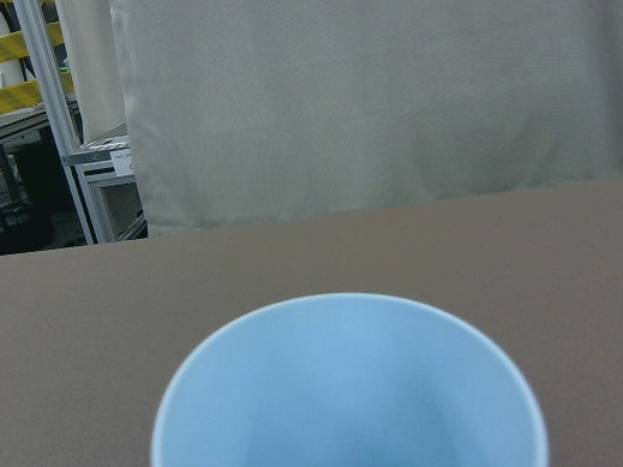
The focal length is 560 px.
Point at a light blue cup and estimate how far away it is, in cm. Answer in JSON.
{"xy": [322, 387], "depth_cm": 17.8}
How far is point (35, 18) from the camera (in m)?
1.003
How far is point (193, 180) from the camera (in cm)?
104.6
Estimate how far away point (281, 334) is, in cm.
17.2
